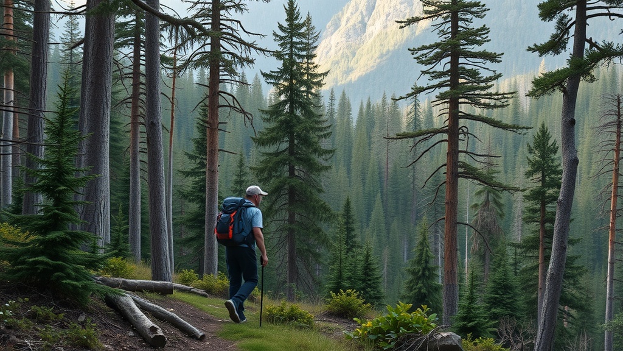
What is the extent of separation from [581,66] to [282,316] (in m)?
7.84

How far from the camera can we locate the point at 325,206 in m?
20.1

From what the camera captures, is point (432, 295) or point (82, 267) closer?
point (82, 267)

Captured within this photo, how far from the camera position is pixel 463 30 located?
14.1 metres

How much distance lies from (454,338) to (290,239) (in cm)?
1450

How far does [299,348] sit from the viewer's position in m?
5.67

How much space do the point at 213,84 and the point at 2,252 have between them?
9674 millimetres

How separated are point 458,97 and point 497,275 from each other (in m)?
9.85

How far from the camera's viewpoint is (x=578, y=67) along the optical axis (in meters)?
9.33

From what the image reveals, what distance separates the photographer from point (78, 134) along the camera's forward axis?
548cm

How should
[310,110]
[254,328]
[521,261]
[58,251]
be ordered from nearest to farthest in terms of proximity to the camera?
[58,251] → [254,328] → [310,110] → [521,261]

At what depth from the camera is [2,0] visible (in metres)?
16.5

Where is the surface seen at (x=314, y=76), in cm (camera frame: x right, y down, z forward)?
(17, -506, 2294)

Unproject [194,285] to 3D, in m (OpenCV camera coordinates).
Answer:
(-2.84, 2.68, 10.94)

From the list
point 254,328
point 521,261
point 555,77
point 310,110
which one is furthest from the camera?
point 521,261

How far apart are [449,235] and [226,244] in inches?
362

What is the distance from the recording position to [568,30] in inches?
407

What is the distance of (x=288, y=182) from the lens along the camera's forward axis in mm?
19391

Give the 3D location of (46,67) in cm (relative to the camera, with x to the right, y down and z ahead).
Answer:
(-737, -300, 1248)

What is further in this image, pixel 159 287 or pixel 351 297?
pixel 351 297

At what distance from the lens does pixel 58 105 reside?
16.4 feet

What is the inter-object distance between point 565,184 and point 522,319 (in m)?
13.6

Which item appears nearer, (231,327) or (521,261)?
(231,327)
